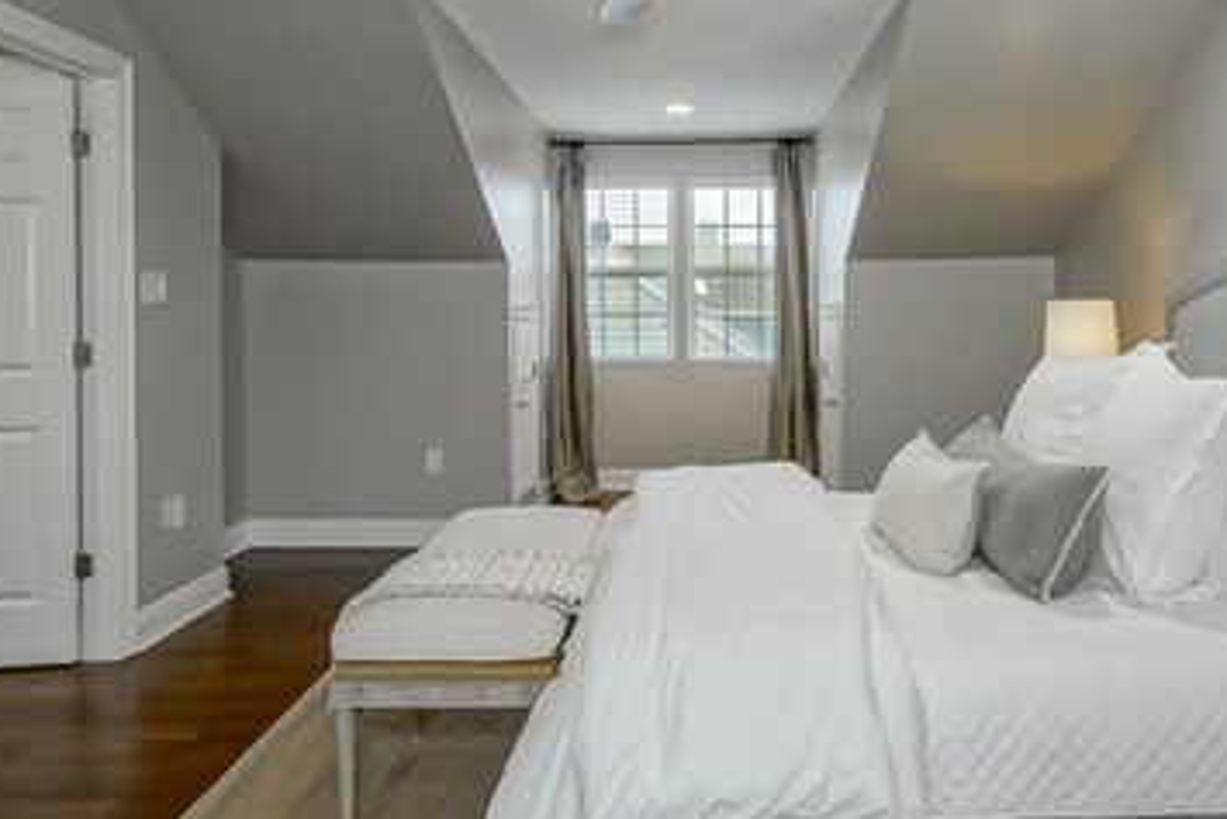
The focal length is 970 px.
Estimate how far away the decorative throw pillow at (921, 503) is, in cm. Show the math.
Edges: (962, 458), (907, 567)
Physical size ≈ 30.1 cm
Size in pixels = √((962 - 907)² + (567 - 458)²) = 122 px
Depth = focal length · physical size / size in pixels = 970 · 30.1 / 122 = 239.3 cm
